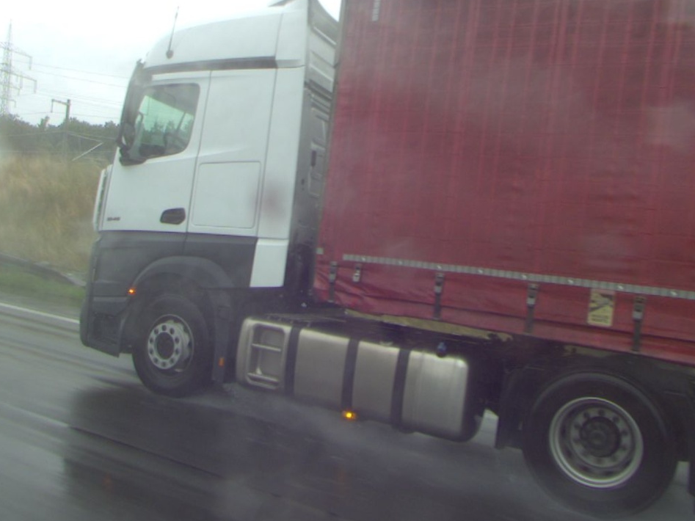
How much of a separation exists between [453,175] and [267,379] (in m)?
2.30

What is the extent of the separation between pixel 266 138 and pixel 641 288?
3.33 metres

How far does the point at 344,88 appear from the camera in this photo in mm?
6237

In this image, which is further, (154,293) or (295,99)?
(154,293)

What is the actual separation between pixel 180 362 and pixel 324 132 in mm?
2480

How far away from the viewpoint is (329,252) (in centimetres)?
613

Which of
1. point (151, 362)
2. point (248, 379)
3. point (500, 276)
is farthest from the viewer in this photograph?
point (151, 362)

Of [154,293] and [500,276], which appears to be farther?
[154,293]

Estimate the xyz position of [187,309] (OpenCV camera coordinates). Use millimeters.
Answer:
(-1516, 449, 6758)

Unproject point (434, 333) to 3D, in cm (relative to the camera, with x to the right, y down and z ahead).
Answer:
(66, 54, 568)

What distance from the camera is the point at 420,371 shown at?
562cm

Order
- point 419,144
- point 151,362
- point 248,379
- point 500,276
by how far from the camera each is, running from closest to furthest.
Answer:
point 500,276 < point 419,144 < point 248,379 < point 151,362

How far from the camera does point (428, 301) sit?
5655mm

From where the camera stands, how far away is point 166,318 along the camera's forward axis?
22.3ft

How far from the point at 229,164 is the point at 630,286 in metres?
3.58

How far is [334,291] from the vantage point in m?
6.09

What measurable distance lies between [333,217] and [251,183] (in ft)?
3.00

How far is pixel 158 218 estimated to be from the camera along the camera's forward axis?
6872mm

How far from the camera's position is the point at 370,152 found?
19.9 feet

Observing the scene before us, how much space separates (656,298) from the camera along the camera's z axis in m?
5.09

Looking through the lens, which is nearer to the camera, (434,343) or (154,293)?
(434,343)

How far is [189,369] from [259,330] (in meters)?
0.98

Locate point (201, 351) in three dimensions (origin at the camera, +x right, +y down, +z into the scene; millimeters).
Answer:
(-1367, 818, 6700)
